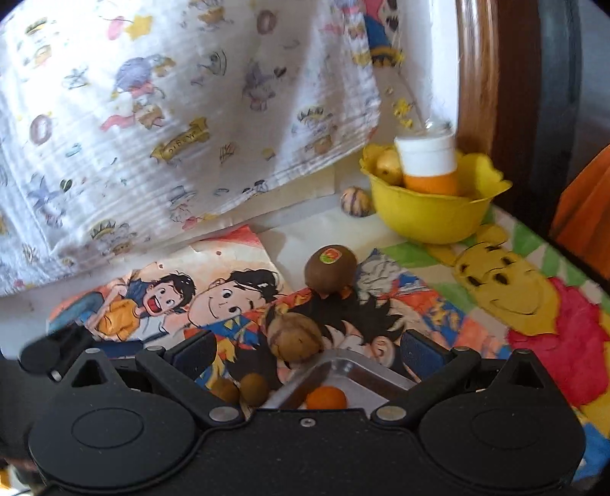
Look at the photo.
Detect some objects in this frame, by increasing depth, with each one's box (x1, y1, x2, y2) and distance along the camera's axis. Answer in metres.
orange fruit: [305, 386, 347, 409]; 0.209 m
small brown fruit: [210, 378, 240, 405]; 0.223 m
small brown fruit: [239, 373, 270, 407]; 0.225 m
metal tray: [261, 349, 415, 416]; 0.234 m
small brown fruit: [267, 312, 324, 363]; 0.246 m
brown kiwi: [304, 245, 357, 295]; 0.305 m
orange cloth: [98, 299, 140, 341]; 0.316 m
white and orange container: [395, 133, 460, 196]; 0.317 m
yellow bowl: [360, 145, 512, 244]; 0.329 m
yellow fruit: [374, 149, 403, 186]; 0.383 m
striped beige fruit: [340, 187, 372, 217]; 0.434 m

